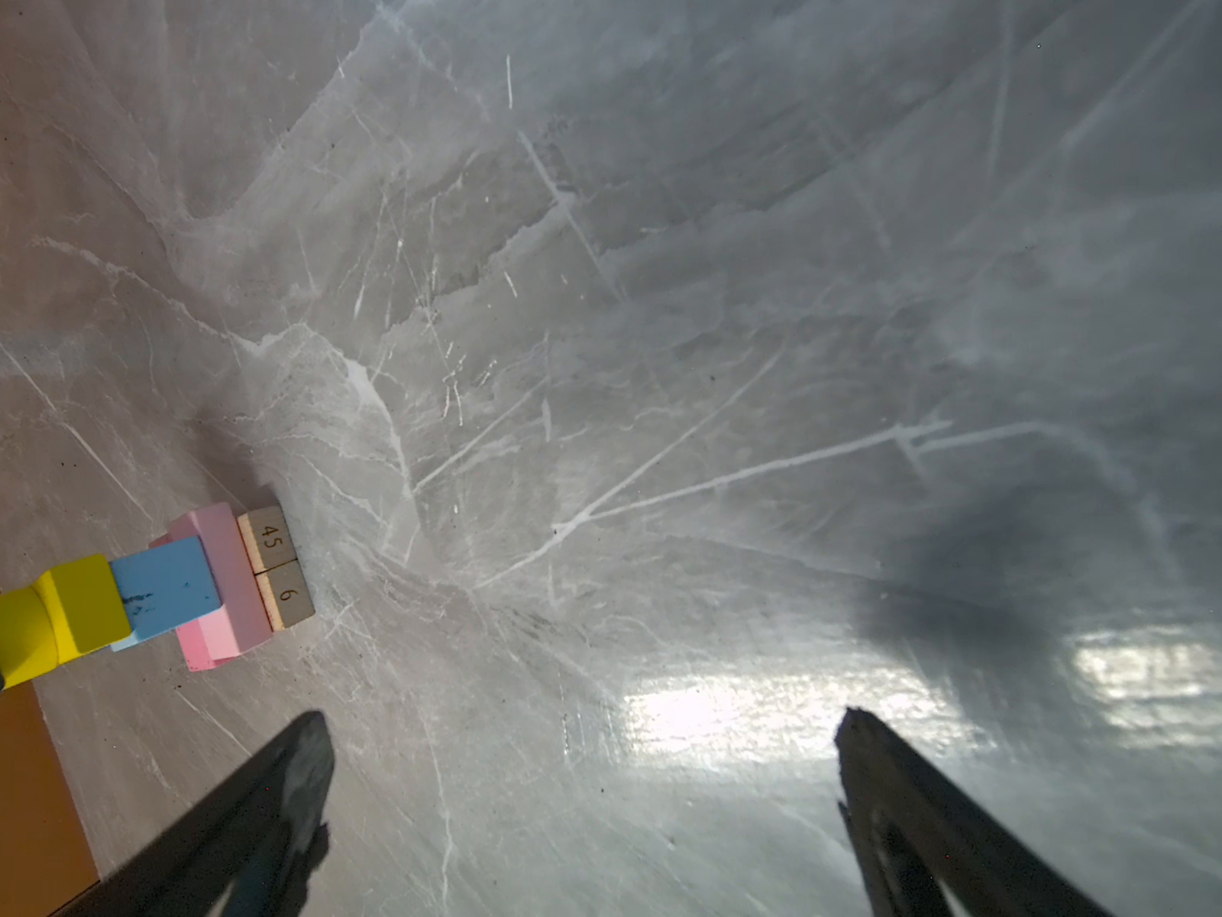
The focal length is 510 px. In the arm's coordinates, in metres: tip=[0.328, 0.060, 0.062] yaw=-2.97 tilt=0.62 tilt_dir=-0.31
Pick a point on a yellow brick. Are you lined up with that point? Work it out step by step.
Yellow brick: at (74, 587)
Spot straight below the gripper: (680, 614)
Offset right in the picture ~ -0.191 m
Offset up in the picture ~ -0.011 m, after correcting for the viewing angle (in raw pixels, the point is above the landing spot)
Picture right, in the arm's axes = (cos(yaw), sin(yaw)) = (cos(-2.97), sin(-2.97)) = (-0.985, -0.171)
Picture up, in the arm's axes = (-sin(yaw), cos(yaw)) = (0.171, -0.985)
Move = offset right * picture right + offset up * picture up = -0.191 * (-0.985, -0.171) + (-0.011) * (0.171, -0.985) = (0.186, 0.043) m
Goal = tip + move = (0.328, 0.060) + (0.186, 0.043) = (0.514, 0.103) m
Length of the move = sqrt(0.186**2 + 0.043**2) = 0.191 m
Lined up (within 0.02 m)? 0.191 >= 0.02, so no
